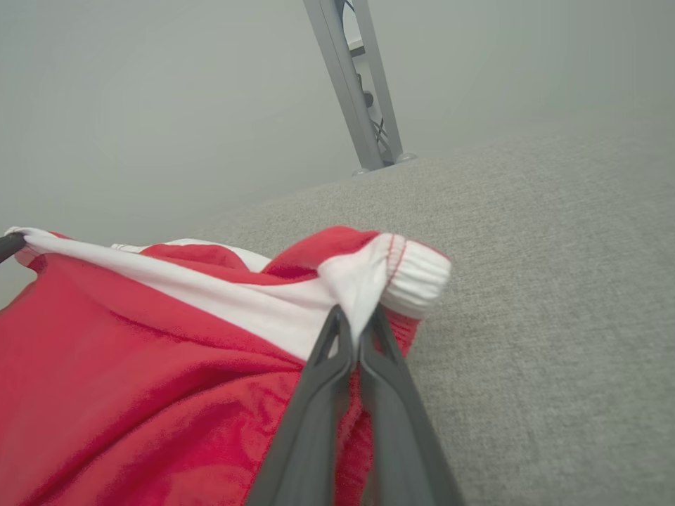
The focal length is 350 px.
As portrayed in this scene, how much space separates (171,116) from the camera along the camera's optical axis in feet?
1.686

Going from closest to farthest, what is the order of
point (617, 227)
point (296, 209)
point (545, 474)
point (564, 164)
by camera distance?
point (545, 474) < point (617, 227) < point (564, 164) < point (296, 209)

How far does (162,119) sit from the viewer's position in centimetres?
51.8

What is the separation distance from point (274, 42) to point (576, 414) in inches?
19.51

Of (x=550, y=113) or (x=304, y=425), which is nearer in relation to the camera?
(x=304, y=425)

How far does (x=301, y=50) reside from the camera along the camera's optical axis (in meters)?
0.450

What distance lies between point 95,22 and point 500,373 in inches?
23.39

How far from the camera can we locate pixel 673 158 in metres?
0.160

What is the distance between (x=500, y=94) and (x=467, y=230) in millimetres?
393

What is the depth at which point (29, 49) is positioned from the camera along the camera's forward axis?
18.24 inches

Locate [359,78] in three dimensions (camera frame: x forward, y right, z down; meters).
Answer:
(0.473, 0.030, -0.238)

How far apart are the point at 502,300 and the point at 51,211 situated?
0.771 meters

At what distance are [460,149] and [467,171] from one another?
0.127 feet

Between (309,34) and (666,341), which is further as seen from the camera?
(309,34)

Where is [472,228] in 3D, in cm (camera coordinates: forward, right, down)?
(16.7, 6.5, -1.2)

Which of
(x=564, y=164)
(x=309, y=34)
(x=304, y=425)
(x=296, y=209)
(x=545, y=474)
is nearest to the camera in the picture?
(x=304, y=425)

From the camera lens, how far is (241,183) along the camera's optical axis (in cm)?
57.8

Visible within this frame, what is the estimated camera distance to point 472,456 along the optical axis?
9.2 cm

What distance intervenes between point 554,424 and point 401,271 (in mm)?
59

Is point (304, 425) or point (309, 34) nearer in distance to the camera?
point (304, 425)

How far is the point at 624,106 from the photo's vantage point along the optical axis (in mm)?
219

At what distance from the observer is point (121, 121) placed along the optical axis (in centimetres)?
52.1

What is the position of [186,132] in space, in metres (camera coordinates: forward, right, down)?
(0.528, -0.226, -0.181)
